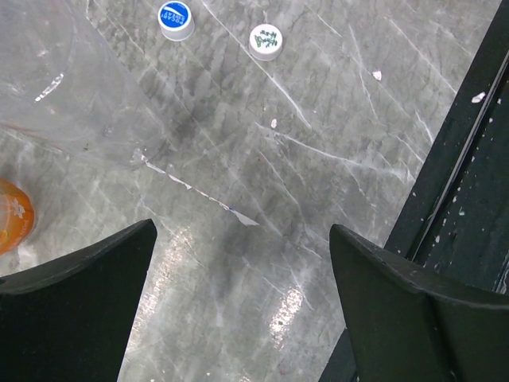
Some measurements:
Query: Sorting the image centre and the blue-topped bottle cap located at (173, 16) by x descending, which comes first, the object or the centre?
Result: the centre
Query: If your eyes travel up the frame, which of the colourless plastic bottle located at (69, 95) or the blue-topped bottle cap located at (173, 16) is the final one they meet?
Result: the blue-topped bottle cap
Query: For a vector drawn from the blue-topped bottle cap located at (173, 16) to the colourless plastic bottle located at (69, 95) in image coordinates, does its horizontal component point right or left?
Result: left
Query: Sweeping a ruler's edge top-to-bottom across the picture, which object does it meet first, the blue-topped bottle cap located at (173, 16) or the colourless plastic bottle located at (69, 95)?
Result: the blue-topped bottle cap
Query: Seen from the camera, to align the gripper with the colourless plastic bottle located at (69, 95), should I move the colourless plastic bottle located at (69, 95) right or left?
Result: right
